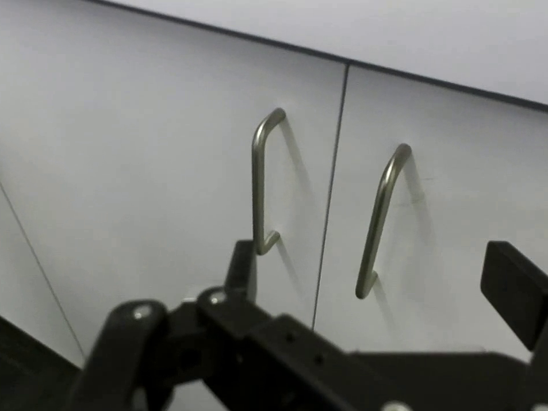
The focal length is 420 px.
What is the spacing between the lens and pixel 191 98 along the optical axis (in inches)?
11.71

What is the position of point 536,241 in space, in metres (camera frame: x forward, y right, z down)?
(0.226, 0.144, 0.020)

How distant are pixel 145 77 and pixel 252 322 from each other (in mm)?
256

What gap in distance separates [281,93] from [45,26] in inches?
8.18

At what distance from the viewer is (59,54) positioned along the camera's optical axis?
1.128ft

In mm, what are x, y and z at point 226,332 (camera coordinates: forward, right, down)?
(101, -11, 30)

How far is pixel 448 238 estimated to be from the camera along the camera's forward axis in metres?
0.256

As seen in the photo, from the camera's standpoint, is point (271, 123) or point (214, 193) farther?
point (214, 193)

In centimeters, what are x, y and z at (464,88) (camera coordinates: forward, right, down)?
(19.4, 8.9, -5.5)

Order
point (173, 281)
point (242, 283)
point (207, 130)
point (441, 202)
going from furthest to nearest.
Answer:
point (173, 281) → point (207, 130) → point (441, 202) → point (242, 283)

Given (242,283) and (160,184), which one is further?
(160,184)

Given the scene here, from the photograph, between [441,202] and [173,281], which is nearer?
[441,202]

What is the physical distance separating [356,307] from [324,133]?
0.159m

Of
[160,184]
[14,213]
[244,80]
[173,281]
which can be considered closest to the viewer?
[244,80]

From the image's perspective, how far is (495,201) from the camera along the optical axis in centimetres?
22.5

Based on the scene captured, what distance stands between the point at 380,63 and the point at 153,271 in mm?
373

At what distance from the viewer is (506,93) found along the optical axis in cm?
17.5

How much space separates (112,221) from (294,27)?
0.327 m

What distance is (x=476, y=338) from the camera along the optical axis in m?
0.294

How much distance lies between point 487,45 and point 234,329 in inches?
5.98

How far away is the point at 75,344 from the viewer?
0.834m

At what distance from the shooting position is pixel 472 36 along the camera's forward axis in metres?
0.171

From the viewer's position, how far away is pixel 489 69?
173 mm
